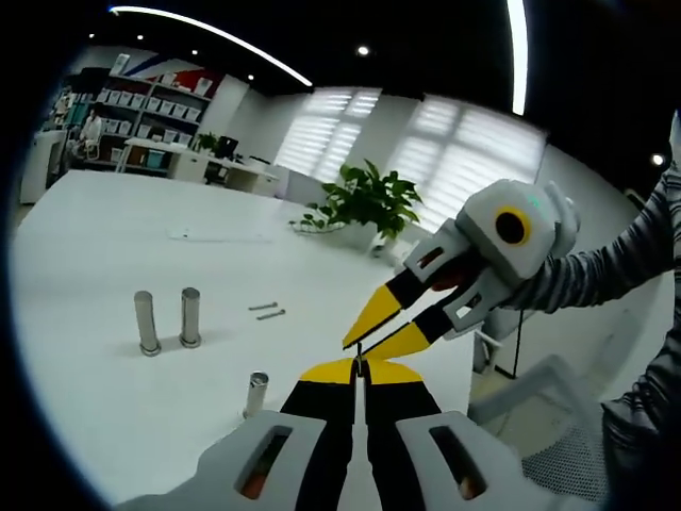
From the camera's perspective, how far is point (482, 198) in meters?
0.136

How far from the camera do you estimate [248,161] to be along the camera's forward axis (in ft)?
10.645

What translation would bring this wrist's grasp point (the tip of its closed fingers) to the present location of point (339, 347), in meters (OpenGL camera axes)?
(-0.027, -0.065, -0.191)

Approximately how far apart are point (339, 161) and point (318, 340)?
3.263 meters

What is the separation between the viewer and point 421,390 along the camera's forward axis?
0.074 meters

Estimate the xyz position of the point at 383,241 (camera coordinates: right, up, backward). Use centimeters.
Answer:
(13.3, 9.6, -109.2)

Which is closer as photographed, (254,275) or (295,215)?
(254,275)

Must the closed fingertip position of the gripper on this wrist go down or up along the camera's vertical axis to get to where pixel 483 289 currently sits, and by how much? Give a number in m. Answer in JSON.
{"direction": "up", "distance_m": 0.037}

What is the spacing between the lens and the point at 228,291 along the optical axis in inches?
11.90

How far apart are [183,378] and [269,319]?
15.7 centimetres

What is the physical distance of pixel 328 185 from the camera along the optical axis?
2.848 ft

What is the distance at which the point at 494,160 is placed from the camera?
2.066m

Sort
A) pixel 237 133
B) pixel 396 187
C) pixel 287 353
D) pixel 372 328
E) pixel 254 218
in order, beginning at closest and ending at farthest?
pixel 372 328, pixel 287 353, pixel 254 218, pixel 396 187, pixel 237 133

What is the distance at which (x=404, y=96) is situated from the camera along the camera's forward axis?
2601 millimetres

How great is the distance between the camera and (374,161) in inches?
111.45

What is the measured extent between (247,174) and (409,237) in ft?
8.224

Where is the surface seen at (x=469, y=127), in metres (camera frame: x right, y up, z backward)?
(1.401, 1.647, -2.179)

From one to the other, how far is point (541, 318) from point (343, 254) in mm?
2373

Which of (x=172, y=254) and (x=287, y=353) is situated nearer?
(x=287, y=353)

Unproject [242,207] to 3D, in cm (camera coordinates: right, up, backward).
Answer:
(-43.4, 20.4, -76.7)

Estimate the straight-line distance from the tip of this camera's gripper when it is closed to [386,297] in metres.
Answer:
0.049

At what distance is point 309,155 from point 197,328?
3.827 metres

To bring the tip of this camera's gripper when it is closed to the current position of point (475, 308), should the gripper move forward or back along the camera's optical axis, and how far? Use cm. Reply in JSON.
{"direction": "forward", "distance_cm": 2.8}

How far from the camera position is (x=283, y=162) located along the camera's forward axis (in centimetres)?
380.0

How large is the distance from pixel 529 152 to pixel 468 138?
0.784m

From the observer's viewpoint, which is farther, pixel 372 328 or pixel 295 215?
pixel 295 215

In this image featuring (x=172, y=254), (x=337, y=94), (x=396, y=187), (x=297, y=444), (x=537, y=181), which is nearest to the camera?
(x=297, y=444)
